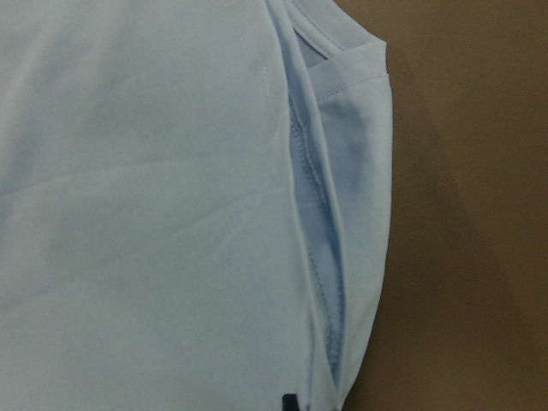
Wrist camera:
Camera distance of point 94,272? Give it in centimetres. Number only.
19.8
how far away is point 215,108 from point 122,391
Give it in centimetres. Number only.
14.6
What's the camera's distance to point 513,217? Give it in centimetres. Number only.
18.3
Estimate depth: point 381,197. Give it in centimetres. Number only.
18.8
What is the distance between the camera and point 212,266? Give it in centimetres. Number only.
19.2
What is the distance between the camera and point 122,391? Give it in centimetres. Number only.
19.2
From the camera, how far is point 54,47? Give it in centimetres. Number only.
21.0
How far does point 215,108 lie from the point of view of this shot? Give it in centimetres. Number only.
19.8
